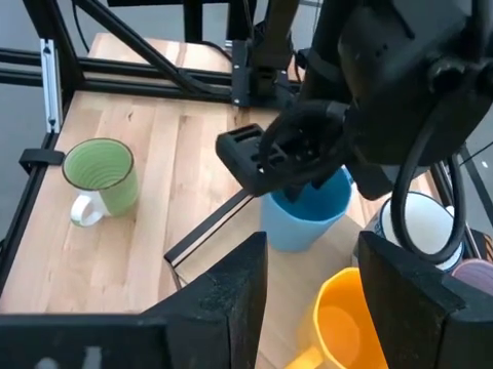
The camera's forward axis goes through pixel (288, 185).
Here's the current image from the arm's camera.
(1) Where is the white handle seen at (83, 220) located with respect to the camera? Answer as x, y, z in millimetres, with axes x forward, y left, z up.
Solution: (446, 270, -46)
